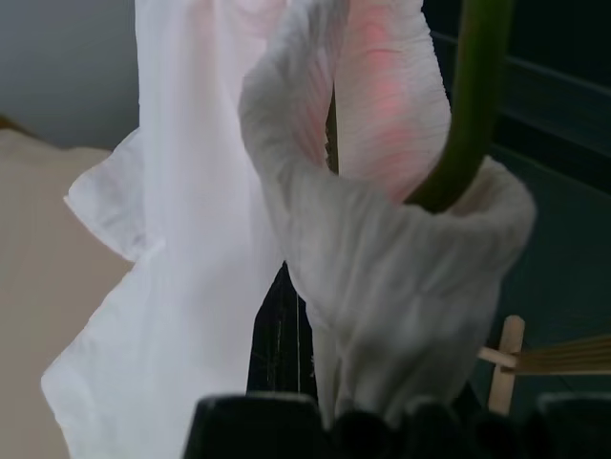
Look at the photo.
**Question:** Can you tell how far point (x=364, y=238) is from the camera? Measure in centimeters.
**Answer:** 8.7

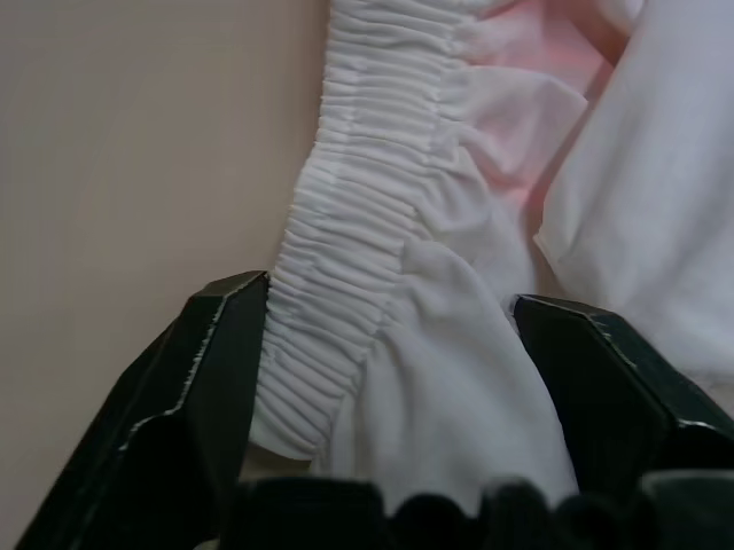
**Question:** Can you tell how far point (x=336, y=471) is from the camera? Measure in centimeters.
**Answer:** 8.2

